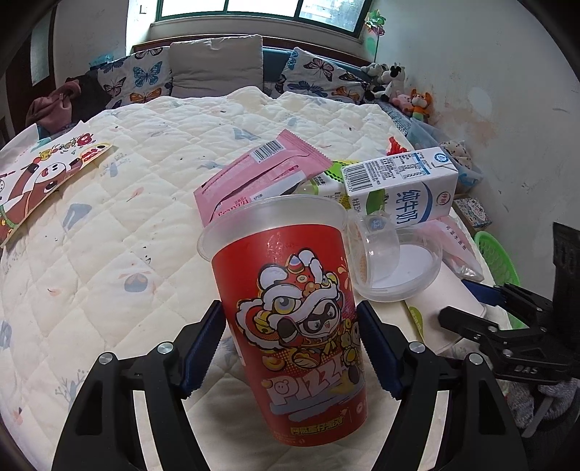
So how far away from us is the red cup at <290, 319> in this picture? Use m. Around 0.084 m.
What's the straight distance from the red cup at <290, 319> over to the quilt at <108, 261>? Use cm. Straight line: 19.4 cm.
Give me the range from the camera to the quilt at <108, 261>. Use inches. Approximately 6.5 in.
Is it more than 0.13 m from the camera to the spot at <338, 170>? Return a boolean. True
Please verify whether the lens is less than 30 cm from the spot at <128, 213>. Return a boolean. True
